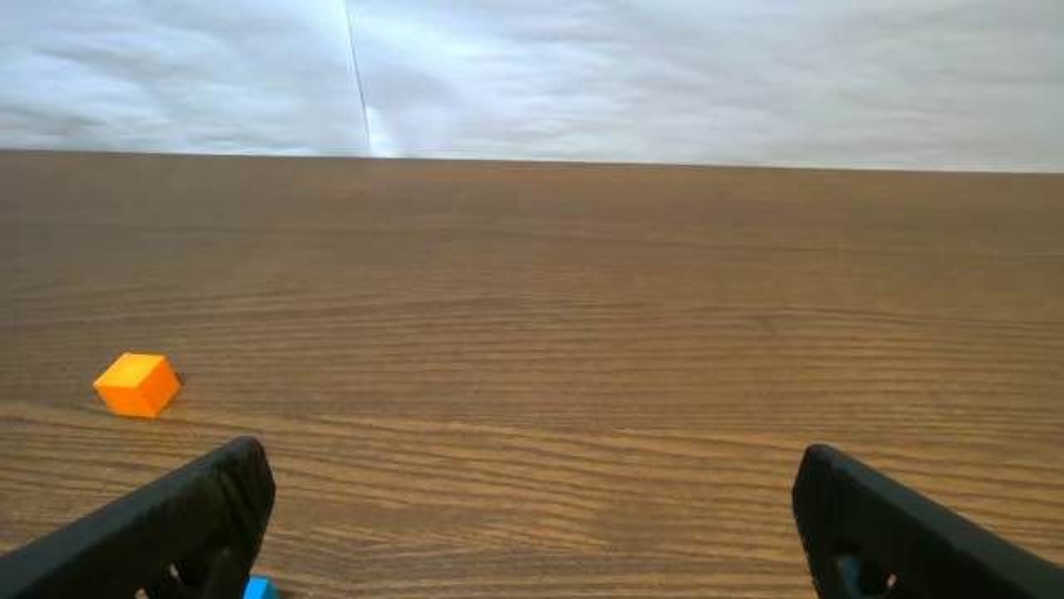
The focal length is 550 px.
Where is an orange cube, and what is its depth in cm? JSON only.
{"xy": [138, 385], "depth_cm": 30.7}
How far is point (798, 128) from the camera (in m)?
0.58
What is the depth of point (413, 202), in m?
0.54
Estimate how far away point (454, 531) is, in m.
0.26
